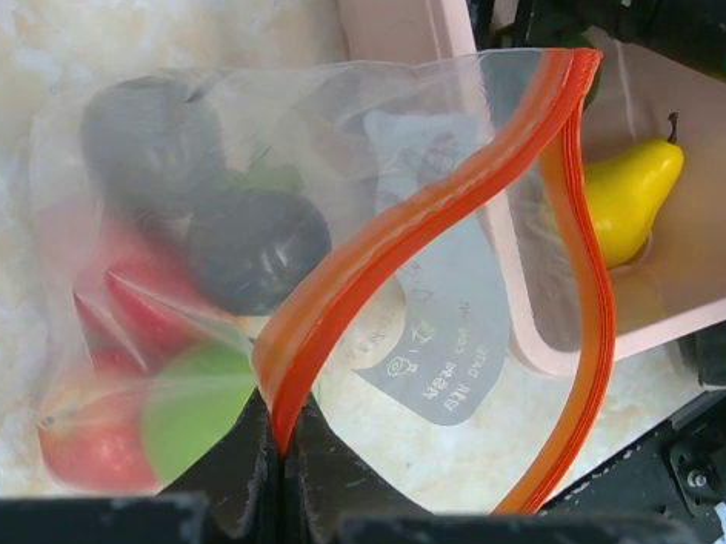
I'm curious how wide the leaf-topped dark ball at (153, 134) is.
7.6 centimetres
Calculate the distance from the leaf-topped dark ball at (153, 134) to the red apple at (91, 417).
16.2 centimetres
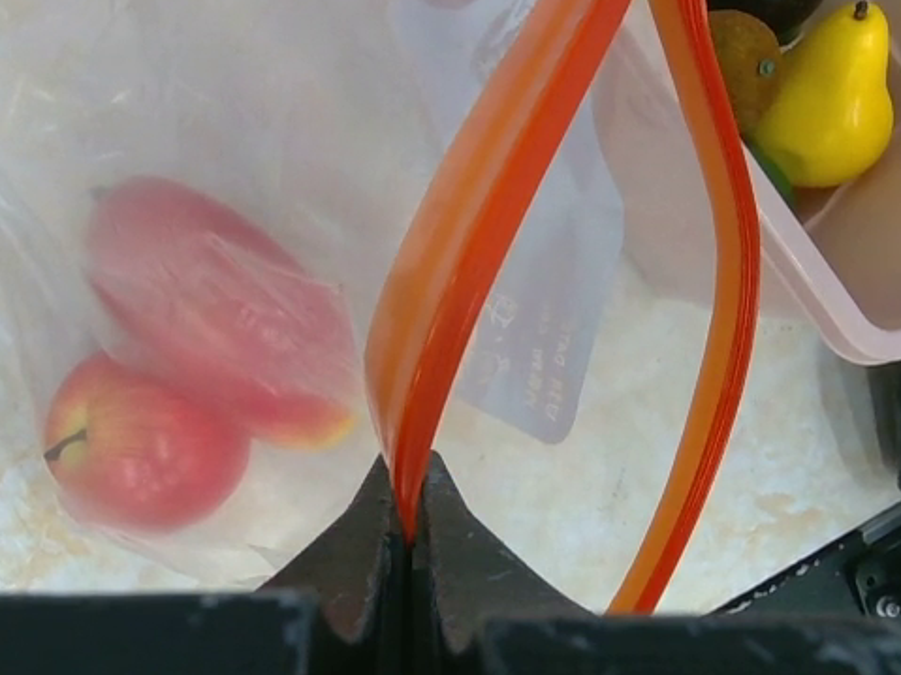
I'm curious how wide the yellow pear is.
5.5 centimetres
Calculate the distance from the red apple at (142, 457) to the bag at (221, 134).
15.7 centimetres
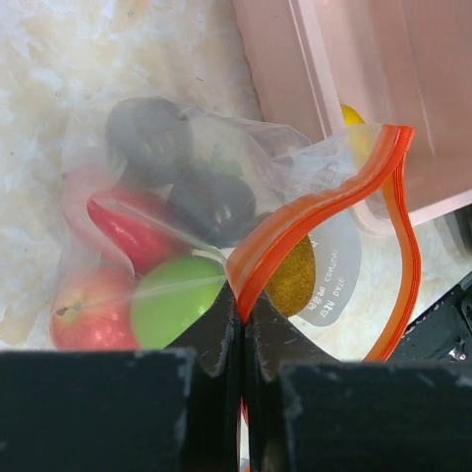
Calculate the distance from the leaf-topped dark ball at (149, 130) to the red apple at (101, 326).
18.2 centimetres
